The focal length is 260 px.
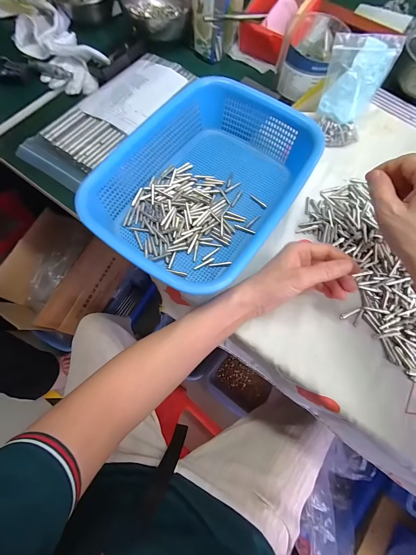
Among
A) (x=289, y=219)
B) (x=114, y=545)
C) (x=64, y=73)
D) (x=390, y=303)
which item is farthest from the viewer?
(x=64, y=73)

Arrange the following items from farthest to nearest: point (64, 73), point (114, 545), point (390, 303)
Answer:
point (64, 73) > point (390, 303) > point (114, 545)

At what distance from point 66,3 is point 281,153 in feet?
1.686

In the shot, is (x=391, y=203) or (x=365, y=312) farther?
(x=365, y=312)

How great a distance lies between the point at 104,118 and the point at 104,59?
0.129m

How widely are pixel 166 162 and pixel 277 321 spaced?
27.8cm

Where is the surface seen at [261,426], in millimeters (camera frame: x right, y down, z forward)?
(109, 301, 520)

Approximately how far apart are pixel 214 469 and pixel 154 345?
0.325 m

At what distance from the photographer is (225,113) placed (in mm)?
385

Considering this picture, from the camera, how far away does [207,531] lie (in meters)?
0.306

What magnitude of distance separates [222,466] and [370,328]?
0.349m

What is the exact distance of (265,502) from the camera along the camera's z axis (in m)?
0.397

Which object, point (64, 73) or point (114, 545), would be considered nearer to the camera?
point (114, 545)

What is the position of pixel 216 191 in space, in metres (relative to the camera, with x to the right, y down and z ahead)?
(0.012, -0.124, 0.371)

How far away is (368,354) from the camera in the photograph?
30.1cm

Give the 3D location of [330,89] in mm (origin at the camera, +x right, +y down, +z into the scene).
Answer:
(173, -265, 361)

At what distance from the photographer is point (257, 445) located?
47.8 cm

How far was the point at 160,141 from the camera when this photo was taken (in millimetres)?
354

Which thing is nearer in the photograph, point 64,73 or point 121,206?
point 121,206

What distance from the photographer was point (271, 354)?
30.1 centimetres

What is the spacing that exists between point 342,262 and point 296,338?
10.5 centimetres

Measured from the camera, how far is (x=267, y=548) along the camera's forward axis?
1.172 feet

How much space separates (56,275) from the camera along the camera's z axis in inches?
27.99
